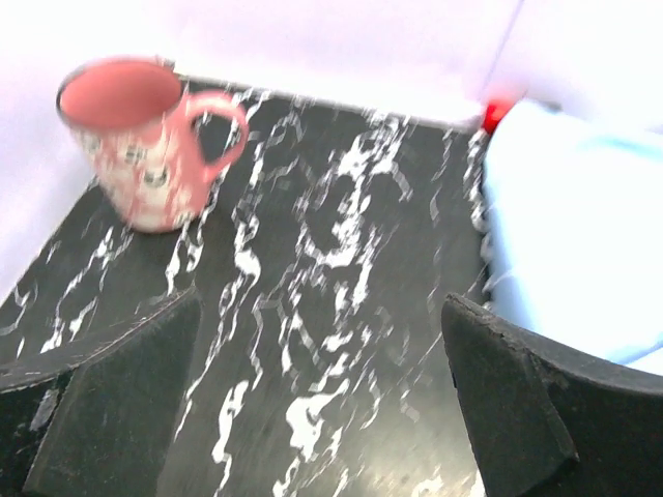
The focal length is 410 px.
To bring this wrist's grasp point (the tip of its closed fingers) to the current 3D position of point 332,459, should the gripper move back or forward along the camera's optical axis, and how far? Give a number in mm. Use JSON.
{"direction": "forward", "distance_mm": 122}

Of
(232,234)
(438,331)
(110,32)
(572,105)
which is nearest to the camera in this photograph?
(438,331)

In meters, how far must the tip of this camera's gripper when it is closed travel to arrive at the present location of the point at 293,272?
0.201

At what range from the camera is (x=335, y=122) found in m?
0.460

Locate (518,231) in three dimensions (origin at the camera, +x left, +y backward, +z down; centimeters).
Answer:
(-17.7, -36.7, -1.8)

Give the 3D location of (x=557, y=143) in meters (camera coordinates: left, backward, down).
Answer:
(-0.256, -0.440, -0.118)

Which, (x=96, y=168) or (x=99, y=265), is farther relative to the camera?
(x=99, y=265)

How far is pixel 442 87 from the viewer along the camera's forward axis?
46.4 cm

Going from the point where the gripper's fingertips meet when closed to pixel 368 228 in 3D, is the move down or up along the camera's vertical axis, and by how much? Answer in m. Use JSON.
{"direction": "up", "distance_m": 0.040}

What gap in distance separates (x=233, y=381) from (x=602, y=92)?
0.473 m

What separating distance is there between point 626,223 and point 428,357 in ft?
0.847

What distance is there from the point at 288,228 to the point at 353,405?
165 millimetres

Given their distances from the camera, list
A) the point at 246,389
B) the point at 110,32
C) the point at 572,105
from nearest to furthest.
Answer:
the point at 246,389
the point at 110,32
the point at 572,105

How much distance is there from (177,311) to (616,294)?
374 millimetres

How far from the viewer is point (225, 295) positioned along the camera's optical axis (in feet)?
1.095

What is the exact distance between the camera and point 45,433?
68mm

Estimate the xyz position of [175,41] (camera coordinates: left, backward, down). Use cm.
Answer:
(17.9, -48.4, -25.2)

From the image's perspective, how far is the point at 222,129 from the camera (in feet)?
1.457

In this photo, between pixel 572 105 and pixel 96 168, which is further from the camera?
pixel 572 105

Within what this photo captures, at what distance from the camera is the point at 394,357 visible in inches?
12.28

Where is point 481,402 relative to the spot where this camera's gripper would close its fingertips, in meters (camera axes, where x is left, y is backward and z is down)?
(-0.045, 0.037, 0.023)

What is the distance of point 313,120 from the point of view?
46.0cm

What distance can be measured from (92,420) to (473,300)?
12.36 inches

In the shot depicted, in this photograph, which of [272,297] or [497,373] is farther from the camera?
[272,297]

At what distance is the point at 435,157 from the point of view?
1.435 feet

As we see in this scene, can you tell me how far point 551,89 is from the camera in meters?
0.441

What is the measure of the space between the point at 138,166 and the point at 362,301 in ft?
0.658
